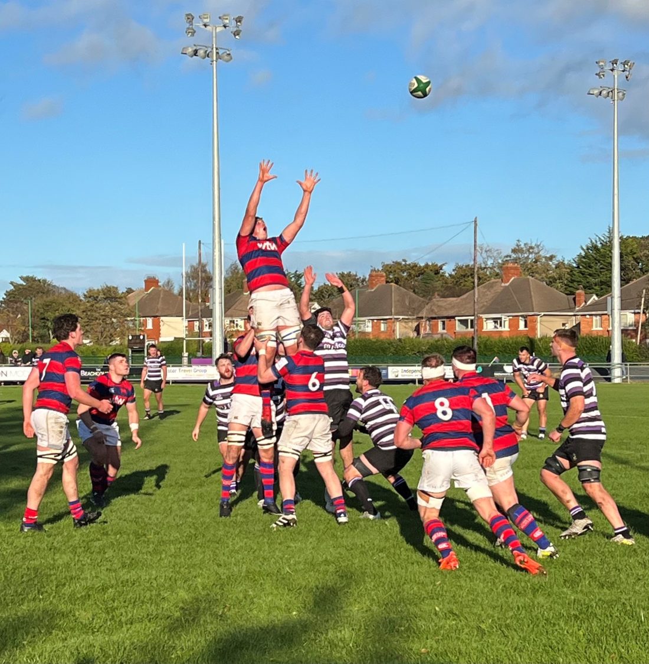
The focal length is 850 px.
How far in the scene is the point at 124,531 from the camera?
8828 millimetres

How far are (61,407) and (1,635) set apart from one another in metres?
3.54

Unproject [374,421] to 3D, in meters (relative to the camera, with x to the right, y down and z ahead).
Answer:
(0.57, 1.02, 9.69)

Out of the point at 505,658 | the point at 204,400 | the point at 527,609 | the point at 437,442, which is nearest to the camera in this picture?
the point at 505,658

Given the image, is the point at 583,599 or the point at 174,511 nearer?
the point at 583,599

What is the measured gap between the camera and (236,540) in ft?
27.3

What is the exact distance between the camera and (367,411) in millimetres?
9711

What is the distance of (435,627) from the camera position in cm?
566

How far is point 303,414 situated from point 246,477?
4.07 meters

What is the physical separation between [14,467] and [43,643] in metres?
9.27

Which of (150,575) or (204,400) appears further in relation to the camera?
(204,400)

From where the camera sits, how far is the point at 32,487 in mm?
8766

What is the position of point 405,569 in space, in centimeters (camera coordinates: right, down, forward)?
(69, 201, 718)

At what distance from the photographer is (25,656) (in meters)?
5.13

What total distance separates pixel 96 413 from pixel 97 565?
10.7ft

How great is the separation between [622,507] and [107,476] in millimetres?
6245

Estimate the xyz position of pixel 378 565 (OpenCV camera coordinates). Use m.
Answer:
(0.47, 2.02, 7.32)

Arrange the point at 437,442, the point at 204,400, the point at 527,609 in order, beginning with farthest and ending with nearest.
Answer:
the point at 204,400
the point at 437,442
the point at 527,609

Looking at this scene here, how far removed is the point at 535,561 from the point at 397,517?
263cm

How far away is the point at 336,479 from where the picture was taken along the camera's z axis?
918 cm

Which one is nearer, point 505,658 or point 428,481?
point 505,658

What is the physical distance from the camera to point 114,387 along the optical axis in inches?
406

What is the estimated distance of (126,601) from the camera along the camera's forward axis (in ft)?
20.7
